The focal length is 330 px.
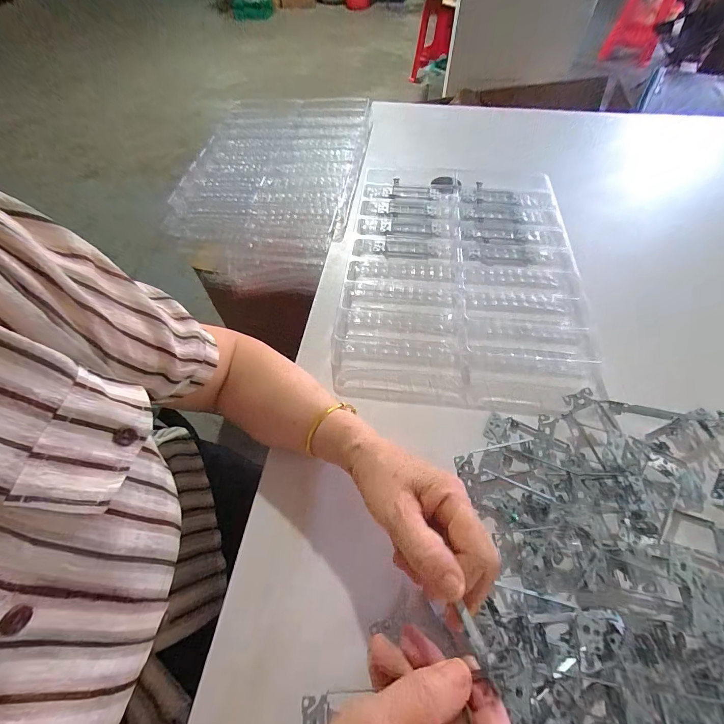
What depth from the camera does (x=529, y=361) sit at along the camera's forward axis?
1.429ft

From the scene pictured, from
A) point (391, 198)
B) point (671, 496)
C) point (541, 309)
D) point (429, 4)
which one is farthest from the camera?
point (429, 4)

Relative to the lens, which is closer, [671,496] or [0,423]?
[0,423]

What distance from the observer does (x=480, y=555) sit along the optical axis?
0.721 ft

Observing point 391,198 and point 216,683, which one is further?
point 391,198

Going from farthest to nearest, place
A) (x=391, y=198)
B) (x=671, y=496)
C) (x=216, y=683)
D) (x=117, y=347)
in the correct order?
(x=391, y=198) → (x=671, y=496) → (x=216, y=683) → (x=117, y=347)

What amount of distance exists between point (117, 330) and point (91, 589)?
168mm

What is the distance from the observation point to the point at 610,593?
0.300 m

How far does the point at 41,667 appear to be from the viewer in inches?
7.06

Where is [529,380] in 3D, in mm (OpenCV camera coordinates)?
(209, 23, 419)

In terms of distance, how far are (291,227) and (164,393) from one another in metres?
0.418

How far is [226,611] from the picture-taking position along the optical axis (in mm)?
314

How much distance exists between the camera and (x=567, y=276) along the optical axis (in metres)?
0.486

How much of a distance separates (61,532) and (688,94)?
9.490ft

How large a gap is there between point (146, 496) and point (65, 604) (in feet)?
0.213

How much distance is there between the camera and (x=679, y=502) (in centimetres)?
33.6

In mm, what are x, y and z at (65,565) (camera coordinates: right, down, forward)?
(-170, 116, 191)

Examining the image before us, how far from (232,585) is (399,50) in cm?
263.5

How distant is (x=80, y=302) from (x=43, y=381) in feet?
0.192

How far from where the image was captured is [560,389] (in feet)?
1.338

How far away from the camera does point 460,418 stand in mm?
398

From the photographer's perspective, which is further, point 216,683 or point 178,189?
point 178,189

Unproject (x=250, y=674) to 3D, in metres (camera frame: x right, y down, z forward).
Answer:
(-0.096, 0.270, 0.289)
